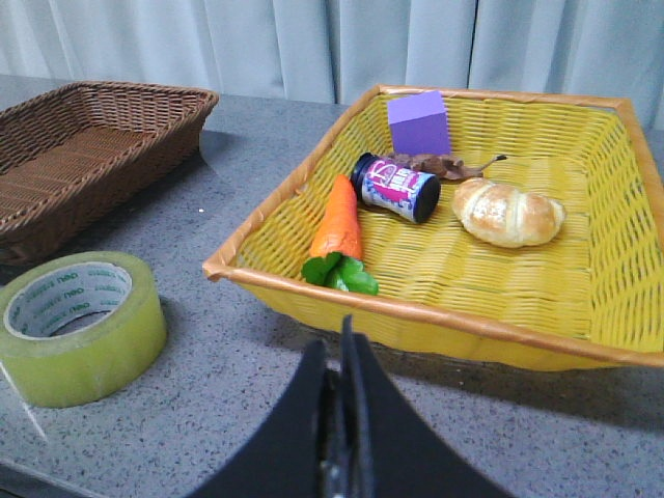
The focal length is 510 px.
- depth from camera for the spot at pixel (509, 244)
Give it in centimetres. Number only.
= 43.2
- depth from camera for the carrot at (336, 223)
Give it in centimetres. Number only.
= 41.6
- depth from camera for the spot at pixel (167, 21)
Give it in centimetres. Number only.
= 82.3
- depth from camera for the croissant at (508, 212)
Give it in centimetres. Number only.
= 42.4
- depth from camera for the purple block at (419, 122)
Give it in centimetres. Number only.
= 53.2
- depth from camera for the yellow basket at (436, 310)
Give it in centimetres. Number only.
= 29.1
